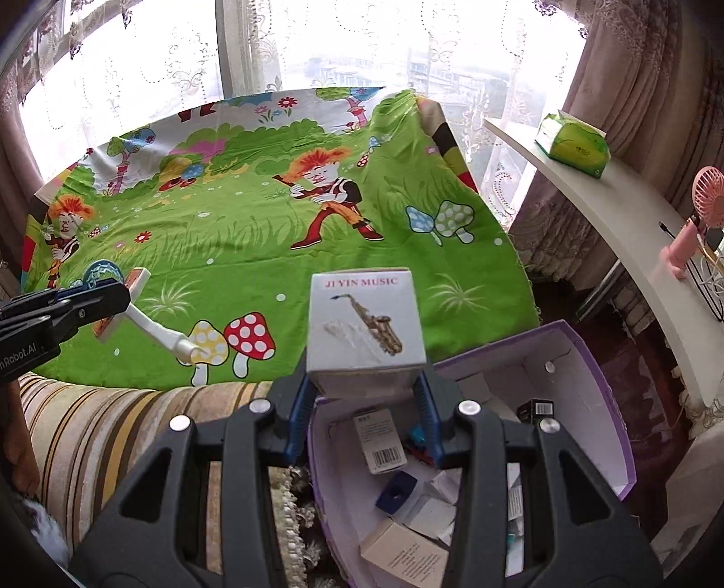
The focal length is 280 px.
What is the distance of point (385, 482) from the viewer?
0.25 meters

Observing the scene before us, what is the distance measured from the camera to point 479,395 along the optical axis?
0.937 feet

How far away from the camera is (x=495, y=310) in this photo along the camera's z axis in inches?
11.33

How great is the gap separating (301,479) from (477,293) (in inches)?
10.31

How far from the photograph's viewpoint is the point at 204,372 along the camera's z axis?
0.750ft

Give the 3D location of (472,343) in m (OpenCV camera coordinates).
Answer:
(0.106, 0.062, 0.261)

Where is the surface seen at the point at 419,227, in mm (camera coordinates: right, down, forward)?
(65, -66, 333)

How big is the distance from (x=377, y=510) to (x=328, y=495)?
0.274ft

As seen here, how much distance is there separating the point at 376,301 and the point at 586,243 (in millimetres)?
1176

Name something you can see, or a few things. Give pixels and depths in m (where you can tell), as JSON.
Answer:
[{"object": "green cartoon-print bedsheet", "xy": [254, 235], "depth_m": 0.358}, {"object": "striped cover", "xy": [113, 430]}, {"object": "purple box", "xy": [602, 398]}, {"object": "small white box", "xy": [365, 333], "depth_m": 0.093}, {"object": "curved white shelf", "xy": [634, 213]}, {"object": "green tissue pack", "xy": [573, 145], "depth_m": 0.351}]

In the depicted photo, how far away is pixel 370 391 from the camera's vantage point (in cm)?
9.8

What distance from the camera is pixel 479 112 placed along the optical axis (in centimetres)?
58.8

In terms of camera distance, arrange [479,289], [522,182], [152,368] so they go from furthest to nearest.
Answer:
[522,182] → [479,289] → [152,368]

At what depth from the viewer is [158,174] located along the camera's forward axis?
0.47 m

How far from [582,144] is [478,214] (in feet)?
0.98

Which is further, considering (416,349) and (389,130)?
(389,130)

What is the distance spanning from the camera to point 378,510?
0.737 feet

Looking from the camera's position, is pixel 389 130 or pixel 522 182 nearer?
pixel 389 130
